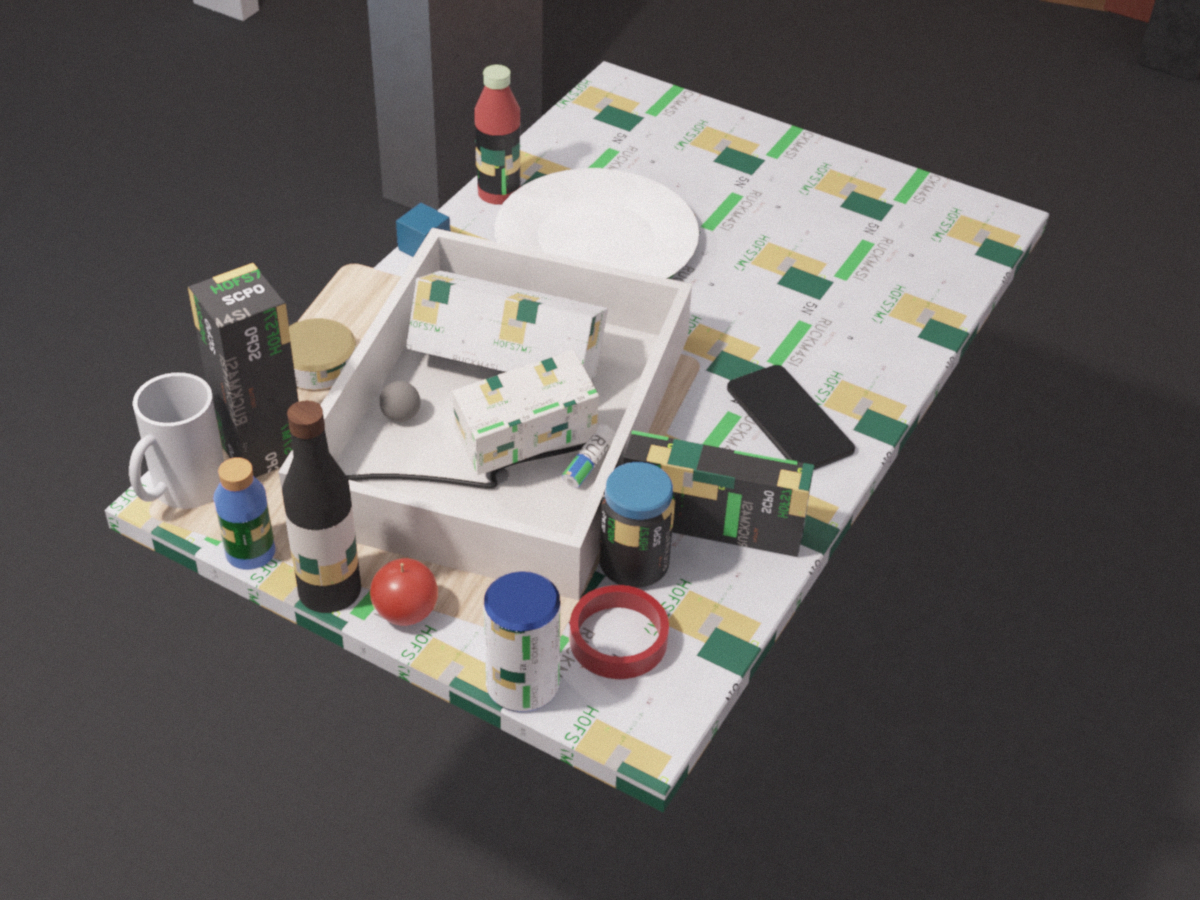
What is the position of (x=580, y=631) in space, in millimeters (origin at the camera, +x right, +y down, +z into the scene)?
(-18, 169, 1532)

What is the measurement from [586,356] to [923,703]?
1006mm

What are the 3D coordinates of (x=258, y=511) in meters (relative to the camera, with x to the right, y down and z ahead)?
(-0.317, 0.057, 1.529)

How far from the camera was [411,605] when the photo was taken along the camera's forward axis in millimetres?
1495

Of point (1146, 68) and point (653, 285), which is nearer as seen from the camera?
point (653, 285)

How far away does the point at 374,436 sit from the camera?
170.2 cm

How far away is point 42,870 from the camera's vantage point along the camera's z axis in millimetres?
2208

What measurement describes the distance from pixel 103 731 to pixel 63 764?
0.237 ft

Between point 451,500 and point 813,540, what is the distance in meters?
0.361

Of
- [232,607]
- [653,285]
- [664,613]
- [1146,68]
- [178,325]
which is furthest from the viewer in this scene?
[1146,68]

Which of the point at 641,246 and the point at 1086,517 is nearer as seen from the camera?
the point at 641,246

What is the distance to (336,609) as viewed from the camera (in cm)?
153.8

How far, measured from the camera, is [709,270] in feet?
6.284

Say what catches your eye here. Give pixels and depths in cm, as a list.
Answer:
- battery (588, 456): 165.4 cm

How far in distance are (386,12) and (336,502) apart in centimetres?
174.1

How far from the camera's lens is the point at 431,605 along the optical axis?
1511 mm

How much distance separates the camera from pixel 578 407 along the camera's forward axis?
161.5cm

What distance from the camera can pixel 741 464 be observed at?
156.1cm
